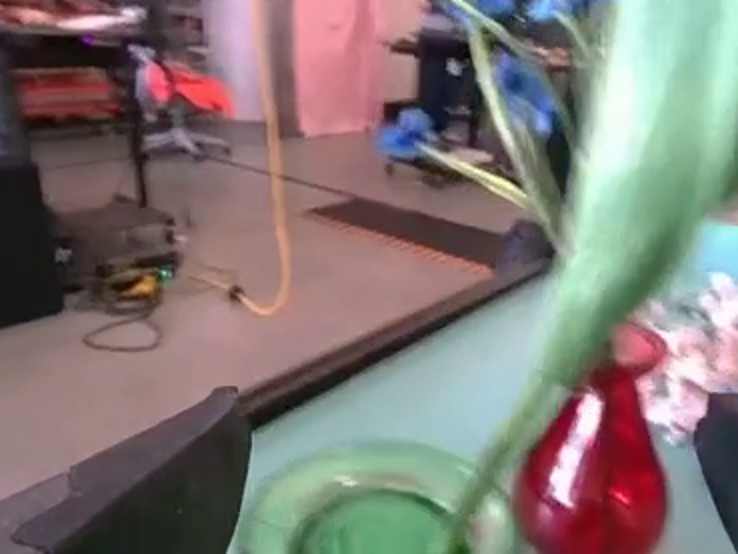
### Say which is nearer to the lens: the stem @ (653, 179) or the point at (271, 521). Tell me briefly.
The stem @ (653, 179), by the look of it.

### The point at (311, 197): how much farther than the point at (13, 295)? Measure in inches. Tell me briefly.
66.1 inches.

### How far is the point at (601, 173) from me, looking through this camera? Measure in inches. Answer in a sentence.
The point at (601, 173) sits about 3.4 inches away.

